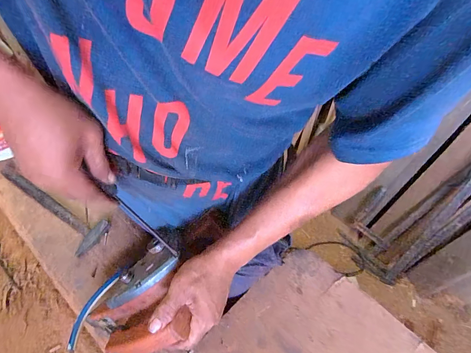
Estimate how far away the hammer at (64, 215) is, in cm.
64.4
